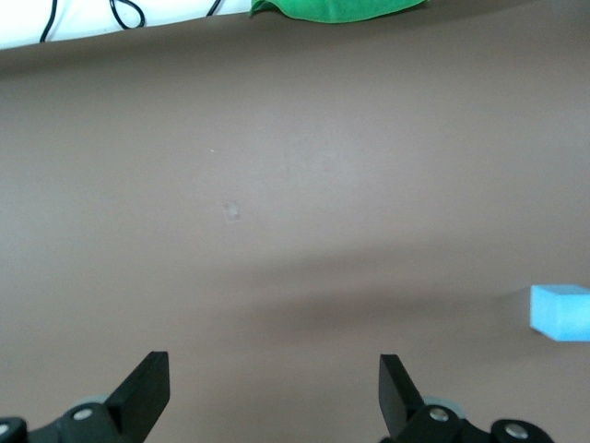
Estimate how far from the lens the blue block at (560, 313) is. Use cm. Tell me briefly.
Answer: In this image, the depth of the blue block at (560, 313) is roughly 46.9 cm.
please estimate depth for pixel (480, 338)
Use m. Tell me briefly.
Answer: The depth of pixel (480, 338) is 0.514 m.
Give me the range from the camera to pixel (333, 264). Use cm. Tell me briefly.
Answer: The camera is separated from pixel (333, 264) by 51.9 cm.
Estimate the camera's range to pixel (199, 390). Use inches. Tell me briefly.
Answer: The z-distance from the camera to pixel (199, 390) is 21.2 in.
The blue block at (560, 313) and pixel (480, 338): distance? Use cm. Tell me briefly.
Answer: The vector from the blue block at (560, 313) to pixel (480, 338) has a length of 10.6 cm.
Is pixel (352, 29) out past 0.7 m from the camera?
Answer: No.
